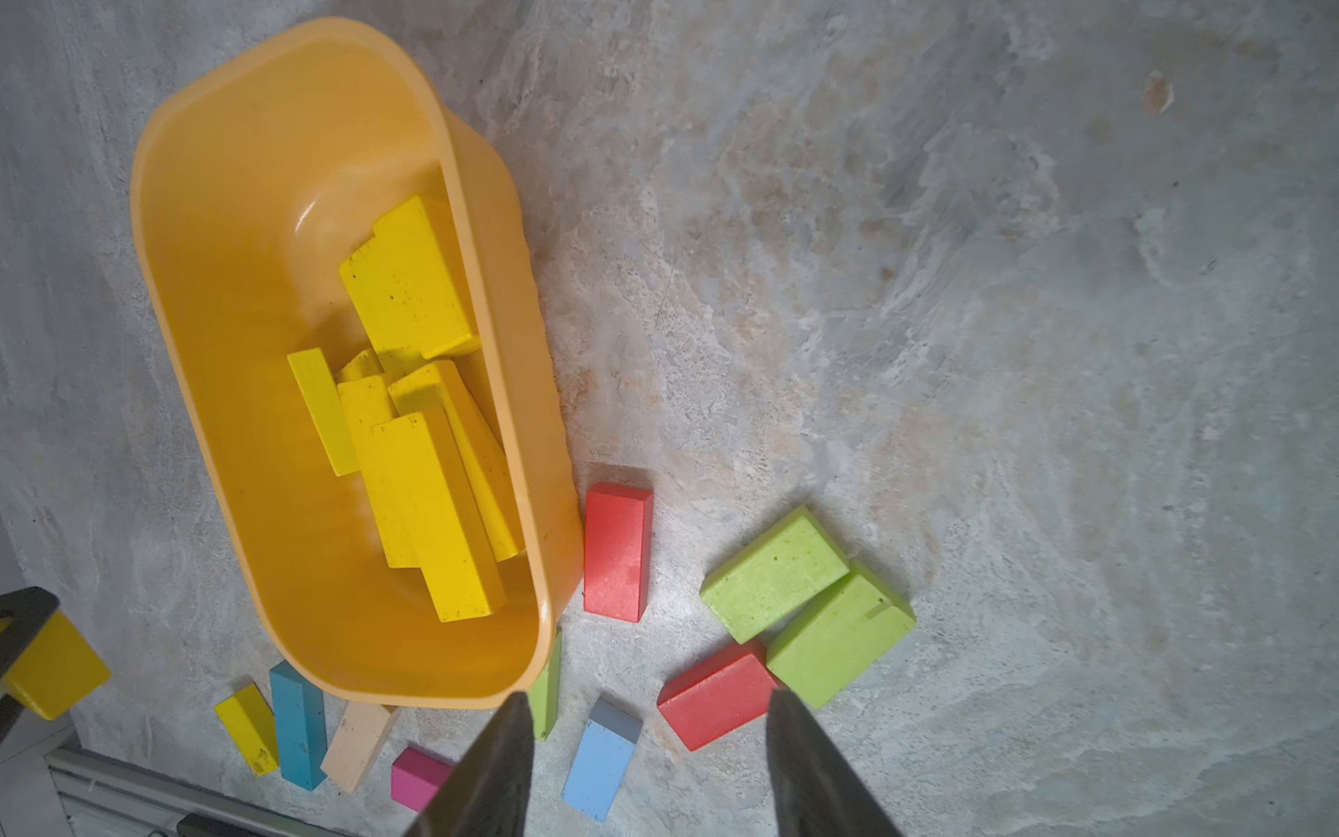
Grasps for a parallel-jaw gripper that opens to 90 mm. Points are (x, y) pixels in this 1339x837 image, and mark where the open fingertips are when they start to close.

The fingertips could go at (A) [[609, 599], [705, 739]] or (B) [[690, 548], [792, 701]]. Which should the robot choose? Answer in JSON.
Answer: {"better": "B", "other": "off_balance"}

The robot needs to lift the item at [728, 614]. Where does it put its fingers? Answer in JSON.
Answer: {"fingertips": [[730, 532], [769, 714]]}

